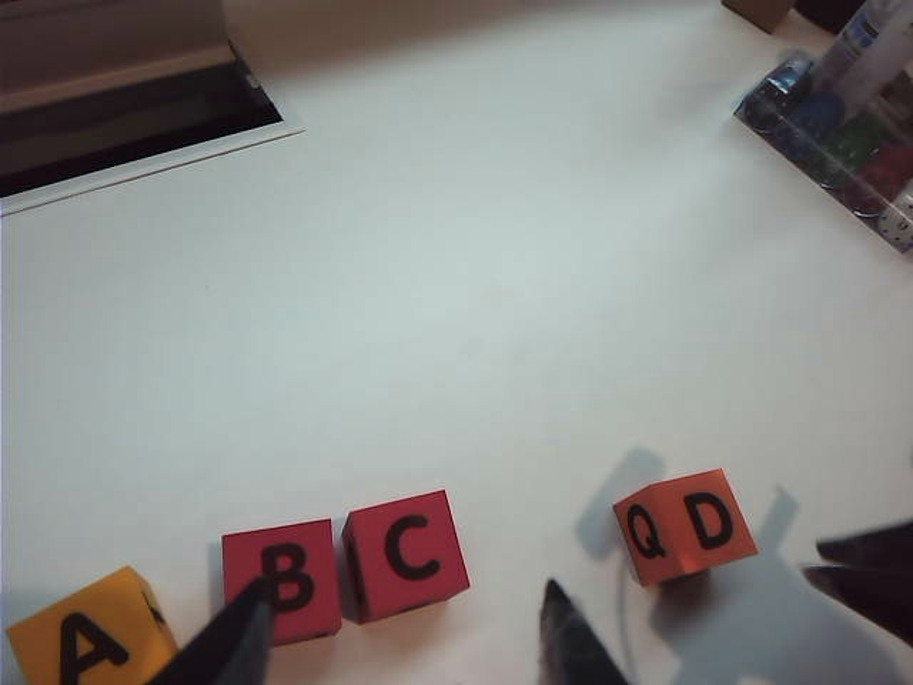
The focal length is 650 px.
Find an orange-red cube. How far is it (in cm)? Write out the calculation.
Location: (685, 525)
Edge pixels: (626, 545), (740, 507)
Apparent size = √((740 − 626)² + (545 − 507)²) = 120 px
Real size ≈ 7.1 cm
Distance from the camera = focal length × real size ÷ apparent size = 650 × 7.1 ÷ 120 = 38.5 cm
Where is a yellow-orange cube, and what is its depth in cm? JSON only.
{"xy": [87, 642], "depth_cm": 27.4}
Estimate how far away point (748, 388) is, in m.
0.482
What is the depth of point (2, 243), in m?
0.397
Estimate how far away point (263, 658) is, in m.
0.095
